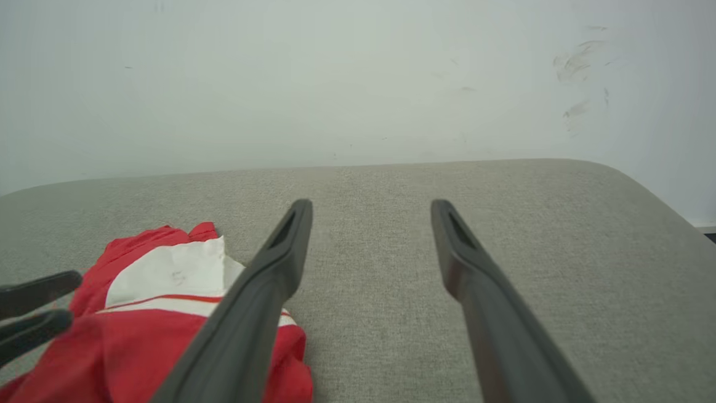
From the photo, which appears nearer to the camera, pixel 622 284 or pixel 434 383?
pixel 434 383

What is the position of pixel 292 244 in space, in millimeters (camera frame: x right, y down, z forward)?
(-19, 12, 86)

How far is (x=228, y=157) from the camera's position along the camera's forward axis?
664mm

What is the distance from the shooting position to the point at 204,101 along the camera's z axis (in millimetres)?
598

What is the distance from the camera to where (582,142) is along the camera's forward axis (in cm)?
56.9

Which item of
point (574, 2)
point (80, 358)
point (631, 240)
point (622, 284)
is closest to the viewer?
point (80, 358)

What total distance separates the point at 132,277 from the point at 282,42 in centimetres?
46.8

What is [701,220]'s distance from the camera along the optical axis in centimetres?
63.8

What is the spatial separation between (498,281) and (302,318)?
202 mm

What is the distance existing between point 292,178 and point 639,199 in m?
0.457

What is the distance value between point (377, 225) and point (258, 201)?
164mm

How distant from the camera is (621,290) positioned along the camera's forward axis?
0.784 ft

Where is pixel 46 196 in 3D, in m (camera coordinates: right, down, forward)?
(-0.524, -0.007, 0.493)

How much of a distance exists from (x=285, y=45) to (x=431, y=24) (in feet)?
0.848

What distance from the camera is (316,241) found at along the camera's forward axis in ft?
1.029

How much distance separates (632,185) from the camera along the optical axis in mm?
372

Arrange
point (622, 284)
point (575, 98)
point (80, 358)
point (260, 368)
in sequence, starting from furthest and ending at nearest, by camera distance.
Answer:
point (575, 98) > point (622, 284) > point (80, 358) > point (260, 368)

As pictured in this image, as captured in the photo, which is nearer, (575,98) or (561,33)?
(561,33)

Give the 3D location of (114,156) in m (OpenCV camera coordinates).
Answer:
(-0.567, -0.104, 0.692)

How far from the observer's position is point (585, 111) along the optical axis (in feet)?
1.764

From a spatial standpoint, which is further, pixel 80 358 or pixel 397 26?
pixel 397 26

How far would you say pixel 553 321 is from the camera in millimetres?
222

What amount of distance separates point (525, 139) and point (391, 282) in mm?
480
